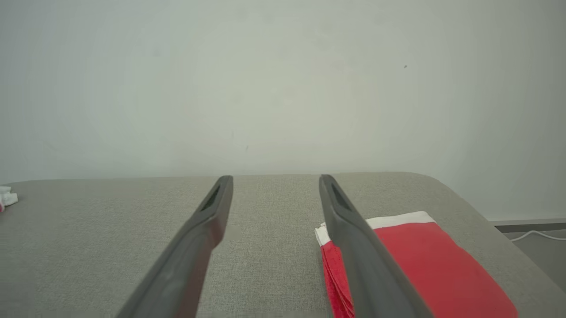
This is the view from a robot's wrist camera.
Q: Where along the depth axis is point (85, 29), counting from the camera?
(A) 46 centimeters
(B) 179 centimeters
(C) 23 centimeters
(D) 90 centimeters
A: A
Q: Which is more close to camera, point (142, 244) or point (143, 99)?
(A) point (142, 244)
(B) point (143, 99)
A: A
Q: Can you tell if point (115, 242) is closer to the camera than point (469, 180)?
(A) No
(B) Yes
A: B
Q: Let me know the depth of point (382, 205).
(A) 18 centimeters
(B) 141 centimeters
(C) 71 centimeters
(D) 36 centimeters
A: D
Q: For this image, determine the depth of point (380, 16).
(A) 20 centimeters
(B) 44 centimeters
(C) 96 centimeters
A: B
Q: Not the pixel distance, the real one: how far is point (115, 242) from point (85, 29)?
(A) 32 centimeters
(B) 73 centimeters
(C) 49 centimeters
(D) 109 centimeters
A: C
